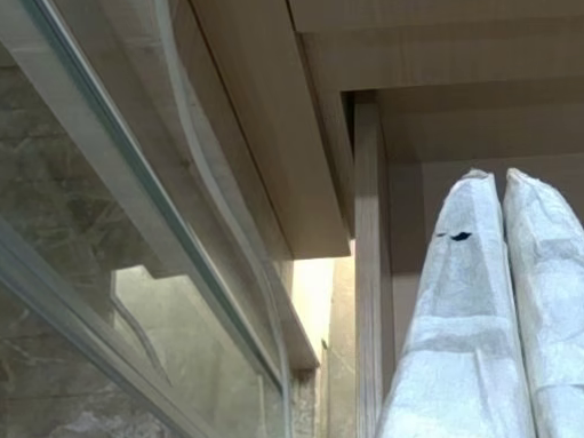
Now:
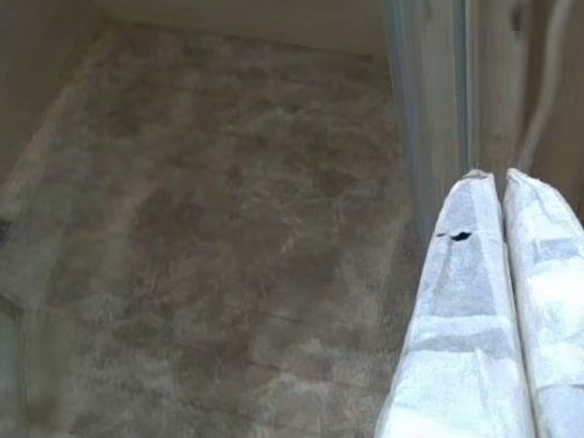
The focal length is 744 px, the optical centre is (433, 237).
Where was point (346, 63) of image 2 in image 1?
hidden
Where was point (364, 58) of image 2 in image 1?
hidden
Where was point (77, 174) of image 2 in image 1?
out of view
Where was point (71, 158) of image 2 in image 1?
out of view
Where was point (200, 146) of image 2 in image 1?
out of view
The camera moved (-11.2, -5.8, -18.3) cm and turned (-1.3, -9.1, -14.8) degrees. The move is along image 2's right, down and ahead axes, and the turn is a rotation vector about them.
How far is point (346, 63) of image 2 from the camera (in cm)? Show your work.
Same point in image 1: hidden, so can't triangulate
Depth ≈ 128.2 cm
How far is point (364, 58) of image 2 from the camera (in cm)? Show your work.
Same point in image 1: hidden, so can't triangulate
Depth ≈ 128.8 cm
